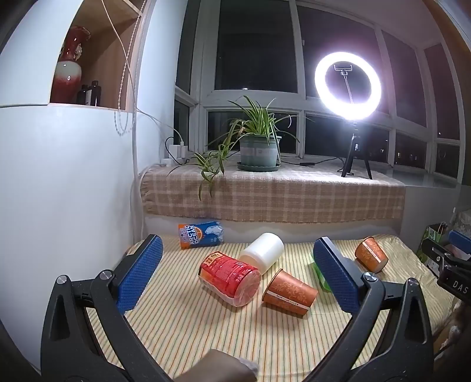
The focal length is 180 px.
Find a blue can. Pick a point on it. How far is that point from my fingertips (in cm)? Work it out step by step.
Where the fingertips would meet: pixel (236, 233), depth ≈ 13.1 cm
Blue can: pixel (200, 235), depth ≈ 45.9 cm
Ahead = object depth - fingertip depth = 45.9 - 13.1 = 32.8 cm
Right of the fingertips ≈ -9.6 cm
Down from the fingertips ≈ 9.6 cm
Total distance = √(ahead² + right² + down²) = √(32.8² + (-9.6)² + 9.6²) = 35.5 cm
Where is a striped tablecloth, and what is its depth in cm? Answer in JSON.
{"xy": [206, 329], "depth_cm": 22.3}
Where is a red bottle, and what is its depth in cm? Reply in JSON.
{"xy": [230, 276], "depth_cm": 26.9}
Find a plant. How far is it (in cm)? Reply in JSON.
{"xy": [261, 124], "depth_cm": 54.4}
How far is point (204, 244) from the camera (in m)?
0.469
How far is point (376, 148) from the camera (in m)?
1.155
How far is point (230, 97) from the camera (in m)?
1.111
